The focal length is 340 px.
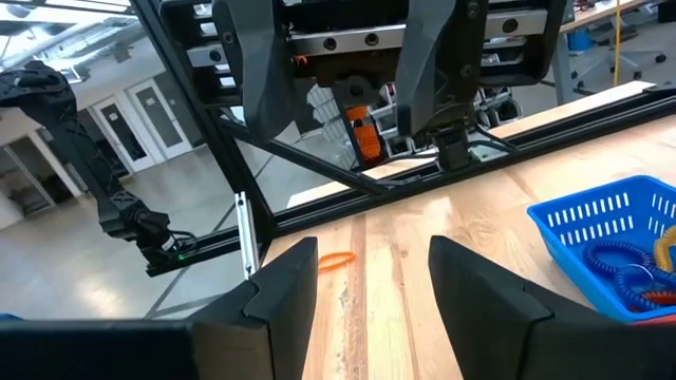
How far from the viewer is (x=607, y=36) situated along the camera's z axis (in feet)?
10.528

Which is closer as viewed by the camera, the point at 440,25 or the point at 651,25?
the point at 440,25

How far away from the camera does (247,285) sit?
72 millimetres

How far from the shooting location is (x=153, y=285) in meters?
2.672

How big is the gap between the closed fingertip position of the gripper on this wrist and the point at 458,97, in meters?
0.089

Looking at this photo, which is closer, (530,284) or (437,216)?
(530,284)

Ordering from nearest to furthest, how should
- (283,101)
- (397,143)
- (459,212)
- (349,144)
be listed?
(283,101) < (459,212) < (397,143) < (349,144)

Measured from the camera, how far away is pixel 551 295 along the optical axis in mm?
67

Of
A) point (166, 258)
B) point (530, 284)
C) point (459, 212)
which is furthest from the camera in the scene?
point (166, 258)

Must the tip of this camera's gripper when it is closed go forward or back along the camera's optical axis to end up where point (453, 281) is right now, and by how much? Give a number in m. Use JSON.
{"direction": "back", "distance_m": 0.022}

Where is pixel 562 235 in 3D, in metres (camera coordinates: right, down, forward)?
(0.229, 0.046, 0.347)

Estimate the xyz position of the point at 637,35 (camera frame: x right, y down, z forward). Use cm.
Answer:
(298.3, -156.5, 338.4)

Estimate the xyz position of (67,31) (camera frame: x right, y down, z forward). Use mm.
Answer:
(-3238, -1907, 4011)

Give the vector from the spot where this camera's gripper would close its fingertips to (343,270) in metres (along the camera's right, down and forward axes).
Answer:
(-0.005, 0.091, 0.365)

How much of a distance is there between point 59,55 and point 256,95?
5.634 meters

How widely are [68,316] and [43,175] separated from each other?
3.003 m

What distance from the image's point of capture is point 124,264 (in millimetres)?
3320

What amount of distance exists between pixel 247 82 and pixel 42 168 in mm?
6127

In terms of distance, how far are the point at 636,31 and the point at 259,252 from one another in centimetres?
458.2

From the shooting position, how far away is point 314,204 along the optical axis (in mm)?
663

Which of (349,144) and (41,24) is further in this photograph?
(41,24)

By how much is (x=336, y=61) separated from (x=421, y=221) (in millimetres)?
379

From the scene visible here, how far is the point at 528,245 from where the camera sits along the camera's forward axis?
15.12 inches

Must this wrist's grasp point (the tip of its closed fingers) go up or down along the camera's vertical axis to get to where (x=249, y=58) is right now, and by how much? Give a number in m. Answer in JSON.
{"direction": "up", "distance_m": 0.069}

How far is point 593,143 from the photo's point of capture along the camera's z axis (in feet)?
1.707

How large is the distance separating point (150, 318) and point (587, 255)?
2.515 m

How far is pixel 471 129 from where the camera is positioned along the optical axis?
57.4cm
